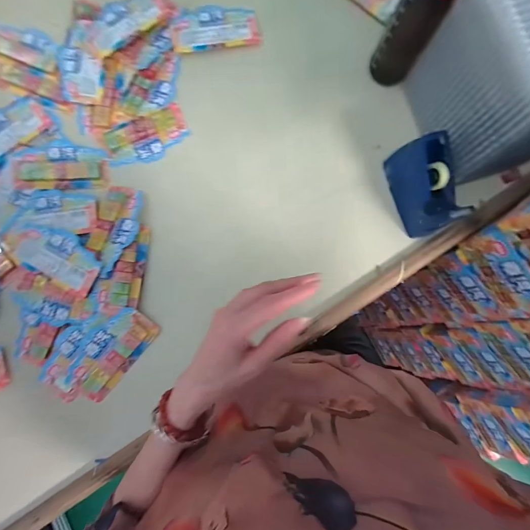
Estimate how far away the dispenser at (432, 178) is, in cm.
45.5
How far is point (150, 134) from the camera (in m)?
0.496
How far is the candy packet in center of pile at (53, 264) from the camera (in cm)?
46.8
